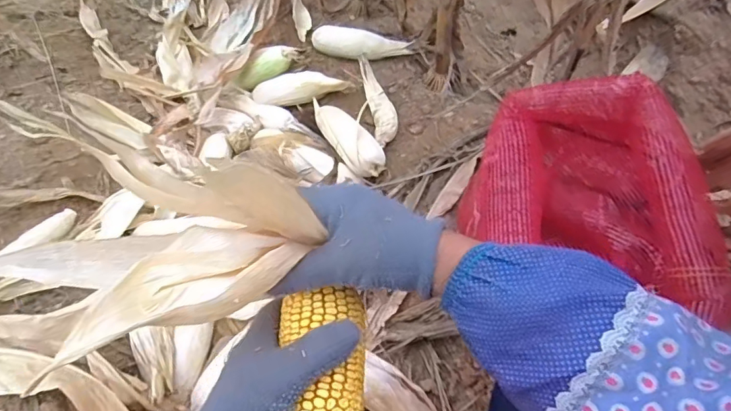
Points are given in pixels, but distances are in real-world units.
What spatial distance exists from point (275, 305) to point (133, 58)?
115.4 cm

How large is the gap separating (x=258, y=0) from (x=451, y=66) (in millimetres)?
582

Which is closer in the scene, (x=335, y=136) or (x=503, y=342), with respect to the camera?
(x=503, y=342)

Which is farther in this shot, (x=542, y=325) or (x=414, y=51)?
(x=414, y=51)

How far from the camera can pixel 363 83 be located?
3.238 ft

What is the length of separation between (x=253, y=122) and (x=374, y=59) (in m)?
0.292

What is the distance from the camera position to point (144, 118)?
43.36 inches

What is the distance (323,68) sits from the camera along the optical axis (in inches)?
41.89

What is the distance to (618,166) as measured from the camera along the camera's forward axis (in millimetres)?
687

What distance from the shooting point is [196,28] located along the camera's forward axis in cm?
134.0

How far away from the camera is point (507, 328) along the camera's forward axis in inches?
11.24

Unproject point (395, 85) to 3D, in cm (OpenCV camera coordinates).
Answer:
(6.1, -25.2, 101.0)

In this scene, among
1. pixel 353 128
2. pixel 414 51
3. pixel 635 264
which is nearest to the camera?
pixel 635 264

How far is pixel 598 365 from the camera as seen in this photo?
26.5 cm

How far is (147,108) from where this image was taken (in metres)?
1.095

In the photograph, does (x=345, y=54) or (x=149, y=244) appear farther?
(x=345, y=54)

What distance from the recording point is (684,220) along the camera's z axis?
21.20 inches

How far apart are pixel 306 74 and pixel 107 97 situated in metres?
0.481

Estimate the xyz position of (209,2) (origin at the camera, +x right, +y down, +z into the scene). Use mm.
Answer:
(-450, -585, 1343)

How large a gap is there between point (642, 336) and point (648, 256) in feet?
1.142

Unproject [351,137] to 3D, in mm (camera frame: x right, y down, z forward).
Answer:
(-27, -123, 862)

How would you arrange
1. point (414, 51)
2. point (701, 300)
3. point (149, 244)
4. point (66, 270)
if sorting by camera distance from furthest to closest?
point (414, 51)
point (701, 300)
point (149, 244)
point (66, 270)

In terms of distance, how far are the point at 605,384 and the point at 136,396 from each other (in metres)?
0.590
